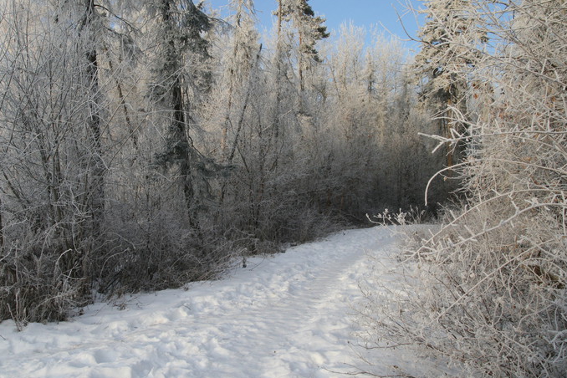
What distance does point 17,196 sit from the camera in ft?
15.8

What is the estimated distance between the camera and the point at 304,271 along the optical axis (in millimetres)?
8756

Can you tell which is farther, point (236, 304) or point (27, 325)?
point (236, 304)

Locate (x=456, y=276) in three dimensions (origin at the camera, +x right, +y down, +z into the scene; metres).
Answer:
(1.49, 0.76, 3.15)

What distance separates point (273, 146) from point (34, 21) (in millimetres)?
9191

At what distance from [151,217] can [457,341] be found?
6.02m

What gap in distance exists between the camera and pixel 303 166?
652 inches

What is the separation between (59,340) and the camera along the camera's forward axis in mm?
4169

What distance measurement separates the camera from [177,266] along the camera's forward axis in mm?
7386

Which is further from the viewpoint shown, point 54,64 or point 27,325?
point 54,64

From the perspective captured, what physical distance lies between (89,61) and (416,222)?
675cm

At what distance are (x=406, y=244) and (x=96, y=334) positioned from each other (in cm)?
398

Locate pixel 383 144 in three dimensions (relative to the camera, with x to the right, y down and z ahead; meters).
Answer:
(7.48, -3.36, 27.28)

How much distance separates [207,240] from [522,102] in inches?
303

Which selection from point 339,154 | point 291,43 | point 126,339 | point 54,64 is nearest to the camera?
point 126,339

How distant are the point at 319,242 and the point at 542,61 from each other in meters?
10.9

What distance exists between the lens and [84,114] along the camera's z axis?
17.9ft

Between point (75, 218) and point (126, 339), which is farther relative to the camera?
point (75, 218)

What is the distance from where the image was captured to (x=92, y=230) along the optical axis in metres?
5.78

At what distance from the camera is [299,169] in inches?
619

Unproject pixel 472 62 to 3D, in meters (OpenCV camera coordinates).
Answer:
(1.88, -1.26, 3.66)

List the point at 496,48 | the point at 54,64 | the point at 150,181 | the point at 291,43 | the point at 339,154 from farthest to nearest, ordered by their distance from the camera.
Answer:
the point at 339,154
the point at 291,43
the point at 150,181
the point at 54,64
the point at 496,48

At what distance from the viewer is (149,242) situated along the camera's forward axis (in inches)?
274
